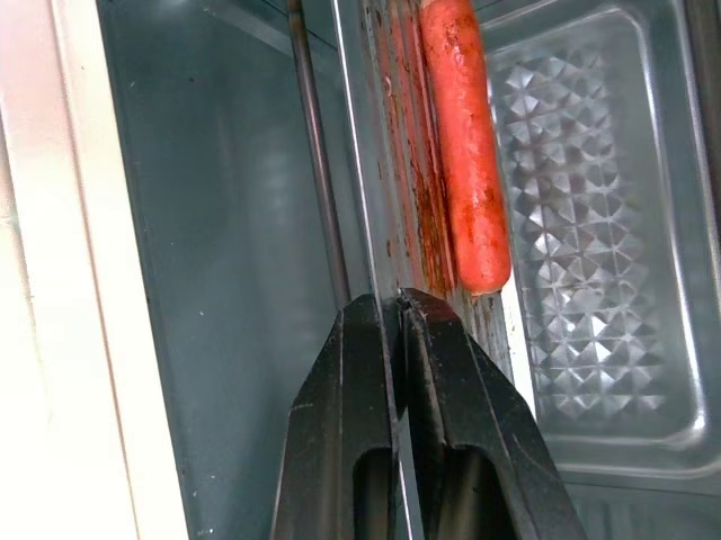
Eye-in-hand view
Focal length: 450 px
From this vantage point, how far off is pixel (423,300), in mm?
Approximately 87 mm
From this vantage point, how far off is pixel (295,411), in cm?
Approximately 6.4 cm
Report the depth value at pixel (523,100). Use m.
Approximately 0.257 m
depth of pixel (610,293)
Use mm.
Approximately 240 mm
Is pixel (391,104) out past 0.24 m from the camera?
No
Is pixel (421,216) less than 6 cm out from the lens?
No
